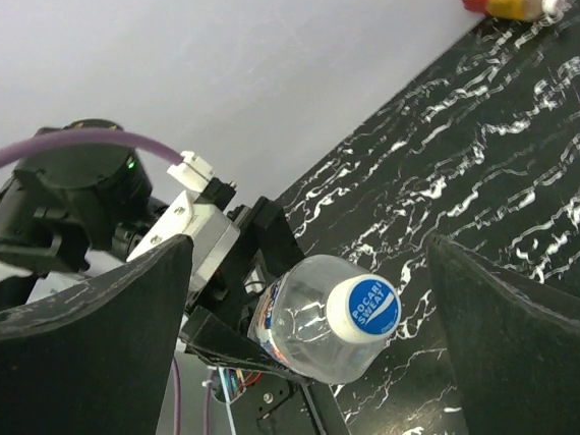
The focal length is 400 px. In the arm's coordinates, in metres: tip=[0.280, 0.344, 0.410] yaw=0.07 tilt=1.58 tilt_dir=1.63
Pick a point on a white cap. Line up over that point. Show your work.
White cap: at (363, 307)
Where the gripper would land: (369, 295)
Error right in the image ~ -0.003 m
Error up in the image ~ -0.006 m
Image right, in the arm's axes = (cos(yaw), sin(yaw)) = (cos(0.07), sin(0.07)) = (0.998, 0.070)
Image up, in the arm's axes = (-sin(yaw), cos(yaw)) = (-0.070, 0.998)
Move = error right * image right + error up * image up = -0.003 * (0.998, 0.070) + (-0.006) * (-0.070, 0.998) = (-0.003, -0.006) m
Target = tip + move = (0.280, 0.344) + (-0.003, -0.006) = (0.277, 0.338) m
Length of the move = sqrt((-0.003)**2 + (-0.006)**2) = 0.007 m
Lined up to begin with (within 0.02 m)? 0.007 < 0.02, so yes
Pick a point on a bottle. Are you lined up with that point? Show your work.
Bottle: at (325, 320)
Where the gripper would land: (369, 295)
Error right in the image ~ -0.029 m
Error up in the image ~ -0.002 m
Image right, in the arm's axes = (cos(yaw), sin(yaw)) = (cos(0.07), sin(0.07)) = (0.998, 0.070)
Image up, in the arm's axes = (-sin(yaw), cos(yaw)) = (-0.070, 0.998)
Move = error right * image right + error up * image up = -0.029 * (0.998, 0.070) + (-0.002) * (-0.070, 0.998) = (-0.029, -0.004) m
Target = tip + move = (0.280, 0.344) + (-0.029, -0.004) = (0.251, 0.340) m
Length of the move = sqrt((-0.029)**2 + (-0.004)**2) = 0.029 m
Lined up (within 0.02 m)? 0.029 >= 0.02, so no
